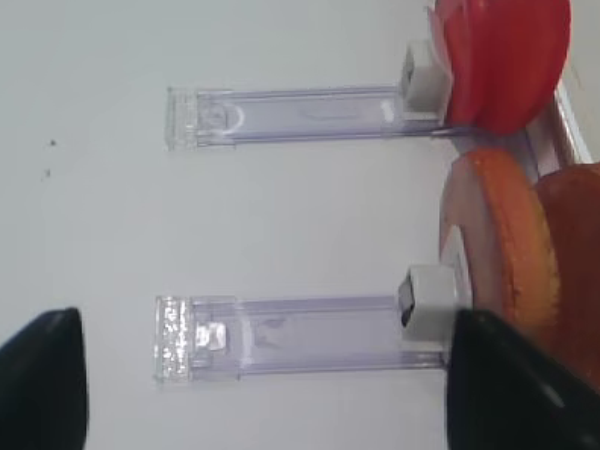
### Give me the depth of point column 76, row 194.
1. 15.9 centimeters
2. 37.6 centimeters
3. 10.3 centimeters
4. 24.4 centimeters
2. 37.6 centimeters

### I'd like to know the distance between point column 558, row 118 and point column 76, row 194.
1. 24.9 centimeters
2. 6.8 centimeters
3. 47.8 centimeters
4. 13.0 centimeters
1. 24.9 centimeters

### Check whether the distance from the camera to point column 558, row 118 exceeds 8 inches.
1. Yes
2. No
1. Yes

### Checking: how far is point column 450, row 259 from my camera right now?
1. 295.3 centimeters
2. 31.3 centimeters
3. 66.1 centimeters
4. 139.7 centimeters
2. 31.3 centimeters

